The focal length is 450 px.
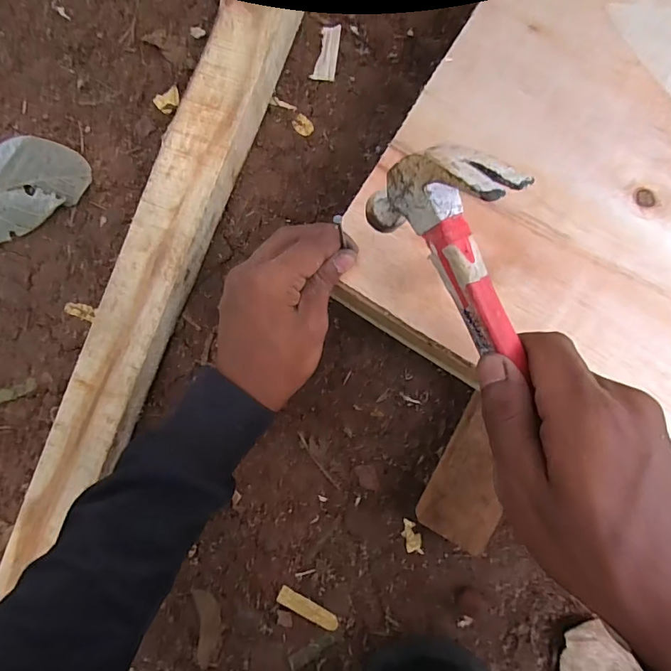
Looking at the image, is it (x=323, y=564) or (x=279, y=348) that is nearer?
(x=279, y=348)

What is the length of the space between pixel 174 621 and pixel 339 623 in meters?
0.155

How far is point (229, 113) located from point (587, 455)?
0.371 m

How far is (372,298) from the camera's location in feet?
1.063

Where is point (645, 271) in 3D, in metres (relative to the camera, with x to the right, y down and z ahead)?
(0.216, -0.045, 0.314)

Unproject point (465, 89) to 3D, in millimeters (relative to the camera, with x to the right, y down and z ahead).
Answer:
(97, -184, 336)

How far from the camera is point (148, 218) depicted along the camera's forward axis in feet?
1.275

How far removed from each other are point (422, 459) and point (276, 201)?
276 mm

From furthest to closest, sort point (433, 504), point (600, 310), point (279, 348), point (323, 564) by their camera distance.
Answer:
1. point (323, 564)
2. point (433, 504)
3. point (600, 310)
4. point (279, 348)

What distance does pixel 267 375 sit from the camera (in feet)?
0.926

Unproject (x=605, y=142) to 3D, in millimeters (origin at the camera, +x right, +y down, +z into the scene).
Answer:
(195, -139, 325)

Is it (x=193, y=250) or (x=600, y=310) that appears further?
(x=193, y=250)

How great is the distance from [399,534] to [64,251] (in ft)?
1.356

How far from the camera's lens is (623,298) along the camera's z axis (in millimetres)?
309

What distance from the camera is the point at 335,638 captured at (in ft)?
1.340

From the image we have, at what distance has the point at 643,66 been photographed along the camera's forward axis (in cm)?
33.2

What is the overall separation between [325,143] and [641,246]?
278 mm

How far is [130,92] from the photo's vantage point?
17.65 inches

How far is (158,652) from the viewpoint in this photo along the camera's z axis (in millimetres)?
421

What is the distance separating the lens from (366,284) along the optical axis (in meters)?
0.325

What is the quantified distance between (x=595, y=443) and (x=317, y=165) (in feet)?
1.120

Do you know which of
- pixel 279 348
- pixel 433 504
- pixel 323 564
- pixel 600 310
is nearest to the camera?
pixel 279 348
